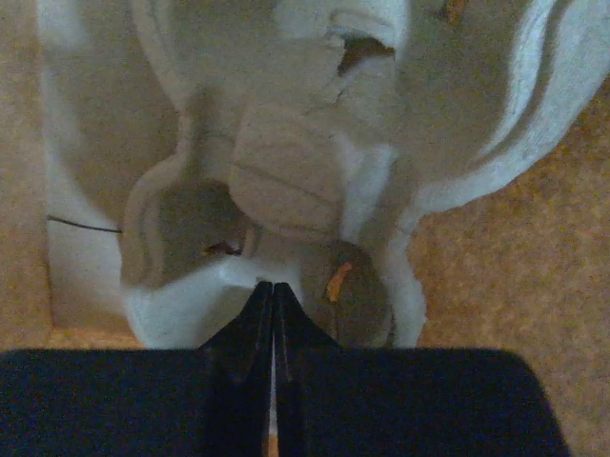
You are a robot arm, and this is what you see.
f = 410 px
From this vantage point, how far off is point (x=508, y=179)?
9.5 centimetres
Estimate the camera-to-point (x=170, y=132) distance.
15.2 centimetres
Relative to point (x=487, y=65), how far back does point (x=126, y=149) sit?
5.6 centimetres
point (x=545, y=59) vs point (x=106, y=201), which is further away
Point (x=106, y=201)
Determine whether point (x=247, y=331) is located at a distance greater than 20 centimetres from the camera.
Nope
